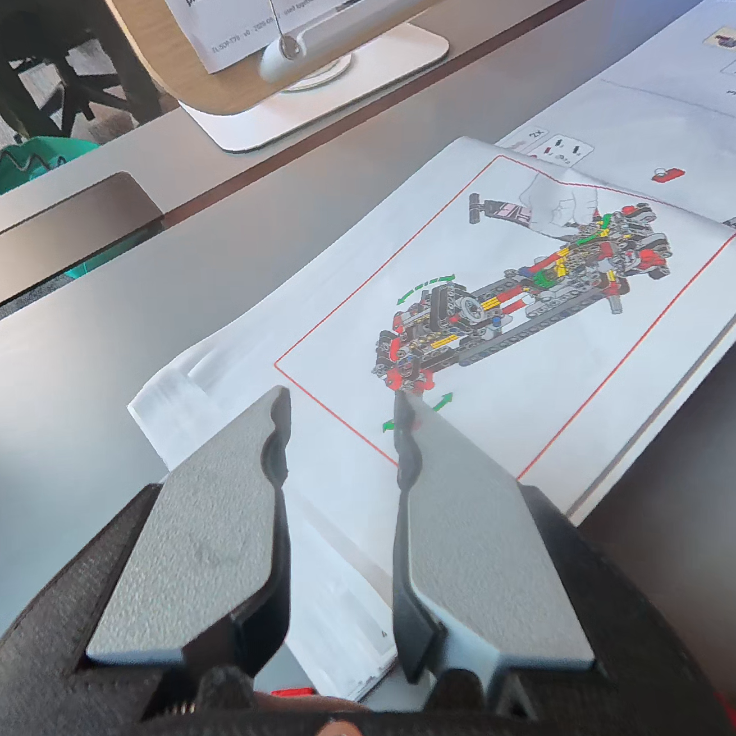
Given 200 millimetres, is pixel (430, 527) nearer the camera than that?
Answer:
yes
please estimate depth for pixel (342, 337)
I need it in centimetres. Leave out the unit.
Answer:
24.4
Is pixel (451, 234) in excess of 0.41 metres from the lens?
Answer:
no
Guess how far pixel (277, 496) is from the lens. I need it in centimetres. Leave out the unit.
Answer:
8.7
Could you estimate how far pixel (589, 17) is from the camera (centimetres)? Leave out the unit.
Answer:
44.7
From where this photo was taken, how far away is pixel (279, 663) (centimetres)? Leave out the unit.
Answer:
15.4
